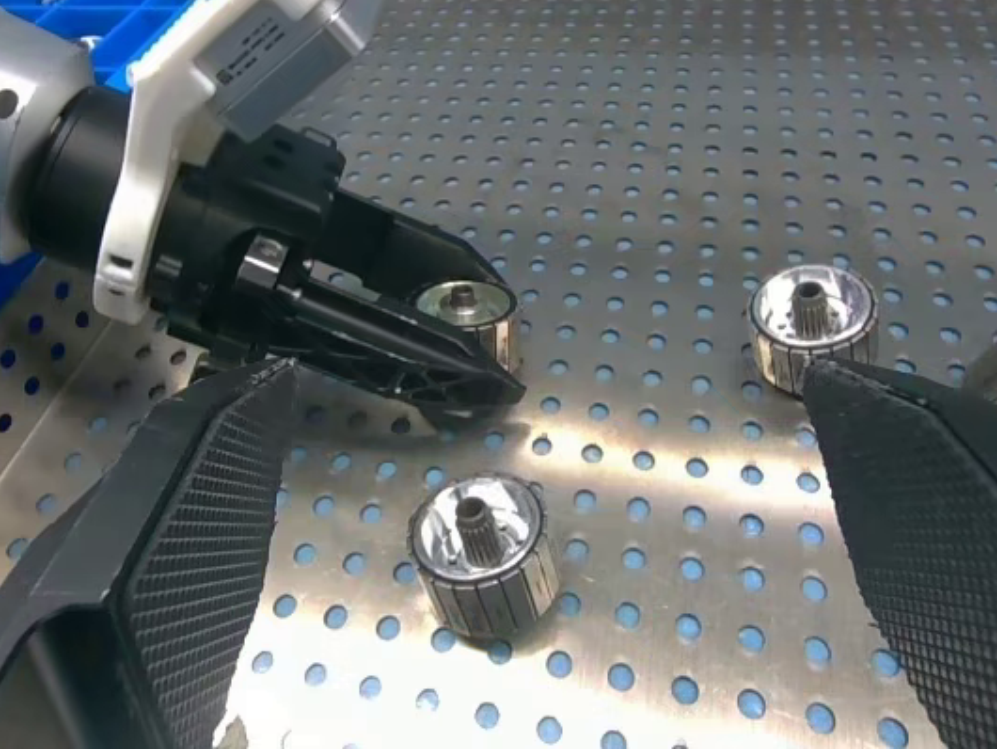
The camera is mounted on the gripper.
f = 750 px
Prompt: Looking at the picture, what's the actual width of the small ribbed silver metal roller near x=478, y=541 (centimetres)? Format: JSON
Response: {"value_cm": 3.5}

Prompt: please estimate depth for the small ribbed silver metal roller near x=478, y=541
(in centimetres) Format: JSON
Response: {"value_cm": 19.0}

